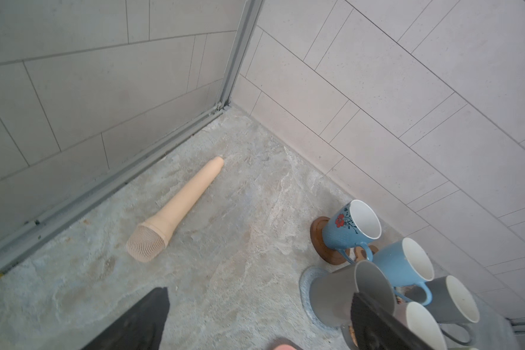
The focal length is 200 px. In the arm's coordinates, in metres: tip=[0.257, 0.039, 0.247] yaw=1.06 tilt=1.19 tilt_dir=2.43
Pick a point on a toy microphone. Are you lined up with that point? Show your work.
Toy microphone: at (176, 210)
Where the gripper would land if it went straight down: (175, 337)
Error right in the image ≈ -0.042 m
Error up in the image ≈ 0.153 m
Image right, in the arm's axes = (cos(yaw), sin(yaw)) = (cos(1.06), sin(1.06)) = (0.489, 0.872)
Image up, in the arm's axes = (-sin(yaw), cos(yaw)) = (-0.872, 0.489)
Move = error right × image right + error up × image up = -0.042 × (0.489, 0.872) + 0.153 × (-0.872, 0.489) = (-0.154, 0.038) m
Goal = tip + move = (0.257, 0.039) + (-0.154, 0.038) = (0.103, 0.077) m
Distance to move = √((-0.154)² + 0.038²) = 0.159 m
Lined up (within 0.02 m)? 0.159 ≥ 0.02, so no
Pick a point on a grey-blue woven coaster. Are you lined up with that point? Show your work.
Grey-blue woven coaster: at (306, 277)
Where the gripper would land if it went straight down: (175, 337)
Error right in the image ≈ 0.223 m
Error up in the image ≈ 0.094 m
Image right, in the arm's axes = (cos(yaw), sin(yaw)) = (cos(1.06), sin(1.06)) = (0.489, 0.872)
Image up, in the arm's axes = (-sin(yaw), cos(yaw)) = (-0.872, 0.489)
Move = error right × image right + error up × image up = 0.223 × (0.489, 0.872) + 0.094 × (-0.872, 0.489) = (0.027, 0.240) m
Goal = tip + move = (0.257, 0.039) + (0.027, 0.240) = (0.284, 0.279) m
Distance to move = √(0.027² + 0.240²) = 0.242 m
Lined up (within 0.02 m)? 0.242 ≥ 0.02, so no
